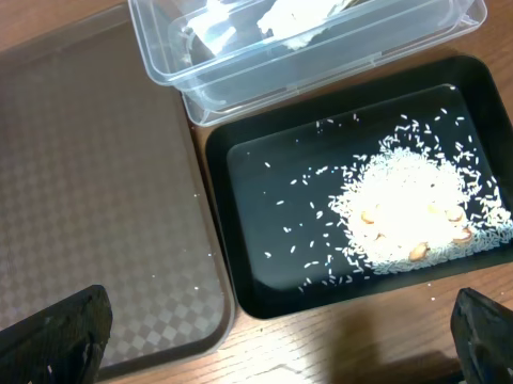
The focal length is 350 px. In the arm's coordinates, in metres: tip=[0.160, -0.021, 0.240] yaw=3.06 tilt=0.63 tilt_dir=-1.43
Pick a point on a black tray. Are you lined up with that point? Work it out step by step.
Black tray: at (258, 213)
Spot straight below the gripper: (319, 273)
Gap right in the image ≈ -0.061 m
Gap up in the image ≈ 0.059 m
Image right, in the arm's axes = (cos(yaw), sin(yaw)) = (cos(3.06), sin(3.06)) = (-0.997, 0.082)
Image up, in the arm's axes = (-sin(yaw), cos(yaw)) = (-0.082, -0.997)
Move = gap right × image right + gap up × image up = -0.061 × (-0.997, 0.082) + 0.059 × (-0.082, -0.997) = (0.056, -0.064) m
Target = tip + move = (0.160, -0.021) + (0.056, -0.064) = (0.216, -0.085) m
Distance to move = √(0.056² + (-0.064)²) = 0.085 m
Lined up (within 0.02 m)? 0.085 ≥ 0.02, so no
